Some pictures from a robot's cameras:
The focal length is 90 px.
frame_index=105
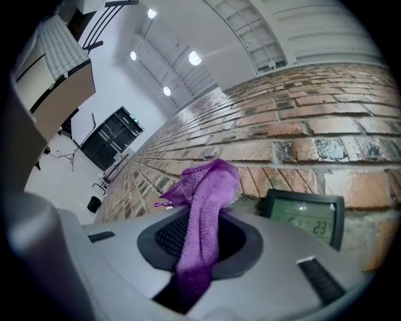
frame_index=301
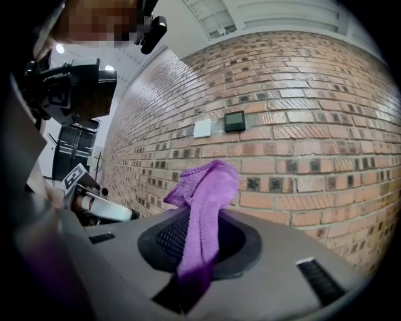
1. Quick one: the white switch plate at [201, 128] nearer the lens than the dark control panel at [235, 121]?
Nope.
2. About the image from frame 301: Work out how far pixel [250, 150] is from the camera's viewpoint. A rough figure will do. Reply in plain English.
1 foot from the camera.
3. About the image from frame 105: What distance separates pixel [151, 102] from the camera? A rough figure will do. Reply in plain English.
Close to 15 feet.
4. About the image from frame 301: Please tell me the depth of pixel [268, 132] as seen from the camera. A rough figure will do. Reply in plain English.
Roughly 1 foot.
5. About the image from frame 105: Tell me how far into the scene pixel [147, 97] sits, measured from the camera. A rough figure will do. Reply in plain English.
Looks like 15 feet.
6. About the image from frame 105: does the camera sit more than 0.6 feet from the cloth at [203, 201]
Nope.
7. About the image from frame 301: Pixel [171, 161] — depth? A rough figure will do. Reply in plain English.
Close to 2 feet.
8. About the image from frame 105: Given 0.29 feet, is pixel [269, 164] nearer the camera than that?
Nope.
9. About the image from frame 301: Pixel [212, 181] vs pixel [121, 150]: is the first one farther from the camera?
Nope.
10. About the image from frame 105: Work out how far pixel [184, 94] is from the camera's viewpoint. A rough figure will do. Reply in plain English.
Close to 15 feet.
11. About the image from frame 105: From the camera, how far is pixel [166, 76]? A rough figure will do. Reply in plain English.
Its depth is about 13 feet.
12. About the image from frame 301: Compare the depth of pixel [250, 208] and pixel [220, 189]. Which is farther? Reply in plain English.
It's pixel [250, 208].
